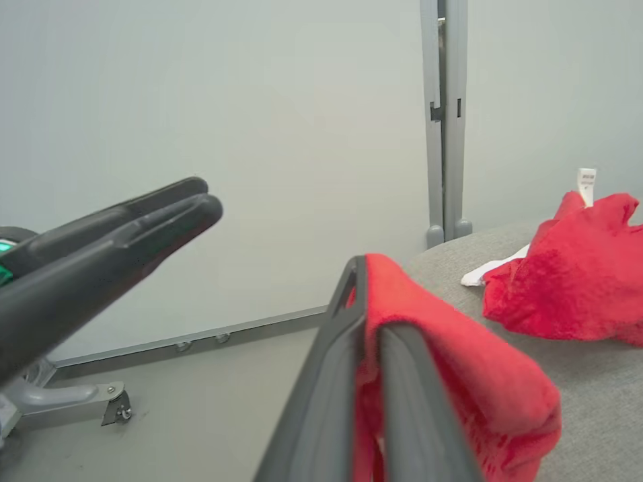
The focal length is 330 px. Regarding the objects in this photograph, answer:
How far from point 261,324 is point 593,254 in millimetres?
725

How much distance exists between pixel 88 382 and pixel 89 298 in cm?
95.2

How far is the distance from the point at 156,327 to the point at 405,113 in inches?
28.62

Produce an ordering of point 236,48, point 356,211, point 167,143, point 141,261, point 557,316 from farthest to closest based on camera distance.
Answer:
point 356,211, point 167,143, point 236,48, point 557,316, point 141,261

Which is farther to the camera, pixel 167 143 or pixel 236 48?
pixel 167 143

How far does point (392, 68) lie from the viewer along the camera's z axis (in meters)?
0.583

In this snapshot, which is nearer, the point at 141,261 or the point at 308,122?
the point at 141,261

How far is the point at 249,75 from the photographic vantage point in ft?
1.894

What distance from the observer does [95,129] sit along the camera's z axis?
60.3 centimetres

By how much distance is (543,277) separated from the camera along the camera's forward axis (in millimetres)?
223

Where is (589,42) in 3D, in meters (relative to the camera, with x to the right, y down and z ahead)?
(0.510, -0.382, 0.563)

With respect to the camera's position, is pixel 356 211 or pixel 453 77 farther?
pixel 356 211

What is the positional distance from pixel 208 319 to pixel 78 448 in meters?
0.348

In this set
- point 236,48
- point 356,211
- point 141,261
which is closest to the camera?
point 141,261

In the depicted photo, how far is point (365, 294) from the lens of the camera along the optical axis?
0.293 ft

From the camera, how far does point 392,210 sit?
27.85 inches

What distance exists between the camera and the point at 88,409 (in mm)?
751

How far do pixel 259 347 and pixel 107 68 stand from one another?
64.8cm

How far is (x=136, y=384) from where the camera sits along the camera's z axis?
82.3cm

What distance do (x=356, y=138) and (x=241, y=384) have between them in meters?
0.587

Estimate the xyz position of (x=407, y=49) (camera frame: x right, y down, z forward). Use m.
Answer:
(0.153, -0.341, 0.570)

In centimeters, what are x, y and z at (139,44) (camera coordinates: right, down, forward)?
(-29.0, -31.5, 54.6)

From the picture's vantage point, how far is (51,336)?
10.9 centimetres
